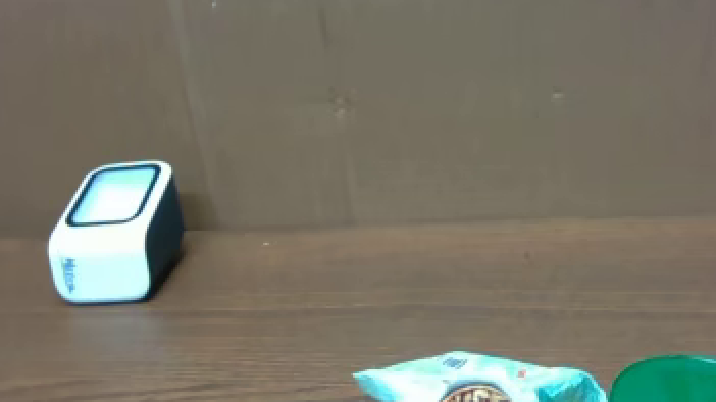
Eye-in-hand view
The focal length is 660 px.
- In this picture, how far from the camera is the scanner @ (117, 229)? Tell me briefly.
- Roughly 556 mm.
- How much distance separates the camera from the cardboard wall @ (523, 54)? Tell me briefly.
- Close to 567 mm.
- Can you measure the cardboard wall @ (523, 54) to the point at (527, 392)? Tell me briefly.
- My estimate is 347 mm.
